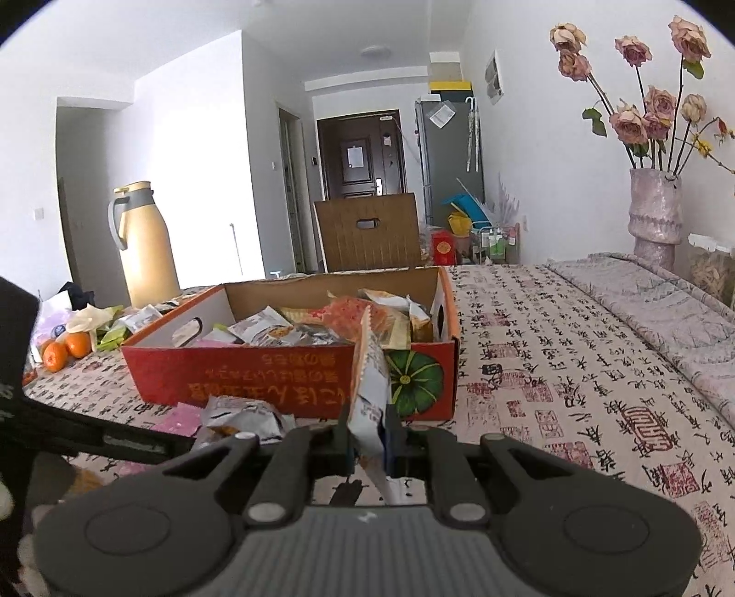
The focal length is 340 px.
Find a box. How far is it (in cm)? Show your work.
Position in the image: (366, 233)
Edges: (321, 236), (418, 229)
Span in pixels = sqrt((418 - 321)^2 + (236 - 229)^2) = 97 px
Real span: about 36.8 cm
Depth = focal length * real span / span in pixels = 340 * 36.8 / 97 = 129.0 cm
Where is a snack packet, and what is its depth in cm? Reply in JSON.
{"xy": [363, 425], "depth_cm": 10.1}
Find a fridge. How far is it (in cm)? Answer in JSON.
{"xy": [442, 146], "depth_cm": 267.4}
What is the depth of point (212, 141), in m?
2.422
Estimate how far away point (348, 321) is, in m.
0.252
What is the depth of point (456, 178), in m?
2.784
